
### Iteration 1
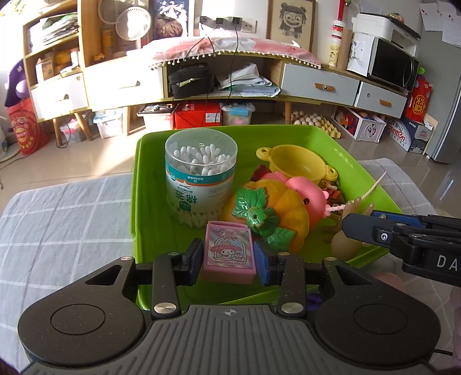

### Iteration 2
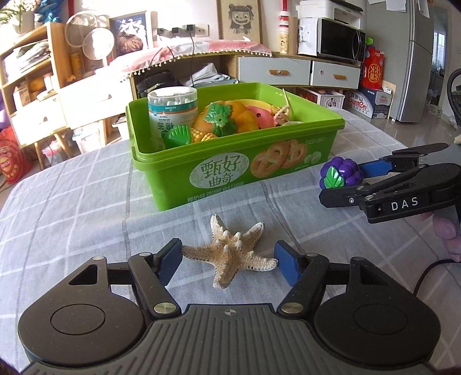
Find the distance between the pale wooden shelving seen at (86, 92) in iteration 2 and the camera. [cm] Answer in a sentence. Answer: Along the camera's viewing axis, the pale wooden shelving seen at (86, 92) in iteration 2 is 80.9 centimeters out.
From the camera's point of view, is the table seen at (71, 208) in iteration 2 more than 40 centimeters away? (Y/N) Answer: N
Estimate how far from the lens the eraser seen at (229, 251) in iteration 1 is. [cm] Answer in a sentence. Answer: The picture puts the eraser seen at (229, 251) in iteration 1 at a depth of 14.4 centimeters.
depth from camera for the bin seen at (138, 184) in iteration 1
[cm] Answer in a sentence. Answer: Measured from the camera, the bin seen at (138, 184) in iteration 1 is 17.4 centimeters away.
